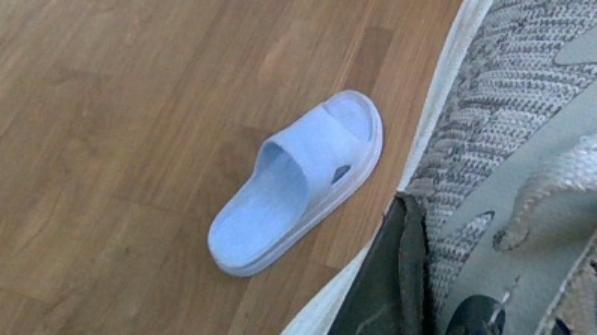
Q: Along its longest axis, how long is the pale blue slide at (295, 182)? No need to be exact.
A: 23 centimeters.
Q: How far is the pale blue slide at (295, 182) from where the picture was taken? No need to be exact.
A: 62 centimeters.
